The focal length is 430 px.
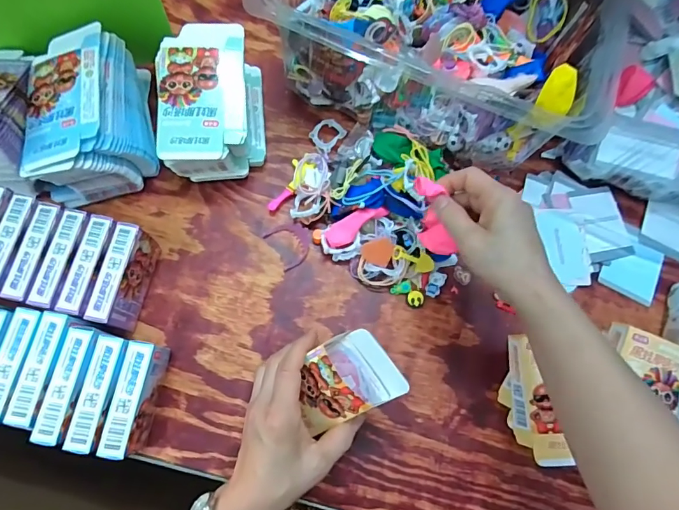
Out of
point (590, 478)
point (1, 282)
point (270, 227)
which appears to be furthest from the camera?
point (270, 227)

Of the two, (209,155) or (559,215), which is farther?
(559,215)

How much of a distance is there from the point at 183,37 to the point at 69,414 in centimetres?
37.5

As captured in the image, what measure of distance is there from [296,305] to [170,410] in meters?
0.157

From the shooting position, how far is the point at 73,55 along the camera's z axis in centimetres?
42.7

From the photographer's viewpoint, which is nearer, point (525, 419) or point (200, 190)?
point (525, 419)

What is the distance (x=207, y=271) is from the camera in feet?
1.525

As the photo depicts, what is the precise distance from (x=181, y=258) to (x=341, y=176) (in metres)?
0.194

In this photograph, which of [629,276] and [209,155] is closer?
[209,155]

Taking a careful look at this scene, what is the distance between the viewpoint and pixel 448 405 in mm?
442

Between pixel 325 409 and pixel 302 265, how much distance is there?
16.5 centimetres

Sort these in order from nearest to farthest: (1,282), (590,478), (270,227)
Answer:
(590,478) < (1,282) < (270,227)

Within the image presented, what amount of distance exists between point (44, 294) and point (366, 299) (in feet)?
0.985

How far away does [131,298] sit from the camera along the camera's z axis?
0.412 meters

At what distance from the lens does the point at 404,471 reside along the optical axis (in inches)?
16.56

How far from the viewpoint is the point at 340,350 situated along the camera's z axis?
0.365 meters

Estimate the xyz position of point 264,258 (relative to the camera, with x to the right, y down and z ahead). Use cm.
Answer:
(-8.2, 0.4, 47.2)

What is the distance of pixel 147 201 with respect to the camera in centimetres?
47.9

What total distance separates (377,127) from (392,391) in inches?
12.44

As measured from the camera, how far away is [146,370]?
370mm

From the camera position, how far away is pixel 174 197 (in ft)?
1.590

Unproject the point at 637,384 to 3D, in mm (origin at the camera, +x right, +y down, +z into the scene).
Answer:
(199, 86, 291)

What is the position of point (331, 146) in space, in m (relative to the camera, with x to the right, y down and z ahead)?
(-0.009, -0.129, 0.516)
